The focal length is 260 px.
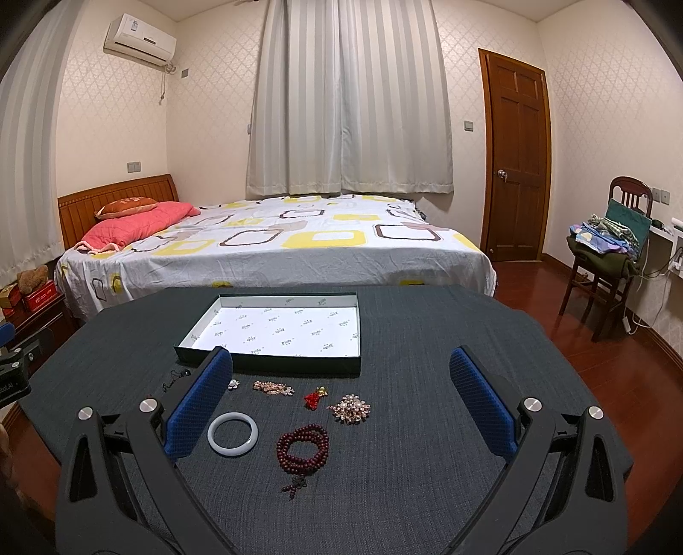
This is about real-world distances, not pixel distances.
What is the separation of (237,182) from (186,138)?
2.405ft

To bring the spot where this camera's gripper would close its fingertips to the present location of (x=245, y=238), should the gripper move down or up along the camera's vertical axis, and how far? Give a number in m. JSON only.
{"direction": "up", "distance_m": 0.175}

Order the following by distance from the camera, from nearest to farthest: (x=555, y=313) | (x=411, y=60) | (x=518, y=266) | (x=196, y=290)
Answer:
(x=196, y=290)
(x=555, y=313)
(x=411, y=60)
(x=518, y=266)

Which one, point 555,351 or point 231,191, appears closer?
point 555,351

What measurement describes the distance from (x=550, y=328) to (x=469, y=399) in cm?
162.3

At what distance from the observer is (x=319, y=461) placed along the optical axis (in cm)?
24.4

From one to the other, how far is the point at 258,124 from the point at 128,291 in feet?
5.285

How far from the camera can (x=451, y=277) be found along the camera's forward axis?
2.389 feet

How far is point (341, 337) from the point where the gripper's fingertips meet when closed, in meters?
0.349

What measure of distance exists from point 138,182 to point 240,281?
1757 millimetres

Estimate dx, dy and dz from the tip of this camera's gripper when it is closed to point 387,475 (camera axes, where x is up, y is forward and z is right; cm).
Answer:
(-18.3, 9.5, 4.9)

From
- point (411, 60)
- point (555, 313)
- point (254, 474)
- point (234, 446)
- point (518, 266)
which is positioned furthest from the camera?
point (518, 266)

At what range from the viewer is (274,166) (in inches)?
76.07

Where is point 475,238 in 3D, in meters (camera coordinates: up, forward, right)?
(0.332, 2.143, 1.208)

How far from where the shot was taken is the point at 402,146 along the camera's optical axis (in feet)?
5.916

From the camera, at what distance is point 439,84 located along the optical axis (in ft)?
5.217

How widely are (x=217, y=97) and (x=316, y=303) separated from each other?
227.1cm

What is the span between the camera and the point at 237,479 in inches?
8.36

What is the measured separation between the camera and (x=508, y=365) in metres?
0.362

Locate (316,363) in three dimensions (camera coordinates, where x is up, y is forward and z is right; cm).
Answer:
(-13.2, 37.5, -3.8)

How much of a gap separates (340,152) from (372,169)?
0.283 metres

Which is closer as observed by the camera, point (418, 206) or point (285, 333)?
point (285, 333)

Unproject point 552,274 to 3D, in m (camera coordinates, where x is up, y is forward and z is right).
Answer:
(0.009, 1.876, 1.962)

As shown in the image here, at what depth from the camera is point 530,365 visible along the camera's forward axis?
0.350 m

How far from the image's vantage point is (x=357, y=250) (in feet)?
2.384

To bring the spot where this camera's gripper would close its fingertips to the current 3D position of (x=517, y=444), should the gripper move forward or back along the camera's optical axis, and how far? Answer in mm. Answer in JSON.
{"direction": "back", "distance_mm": 77}
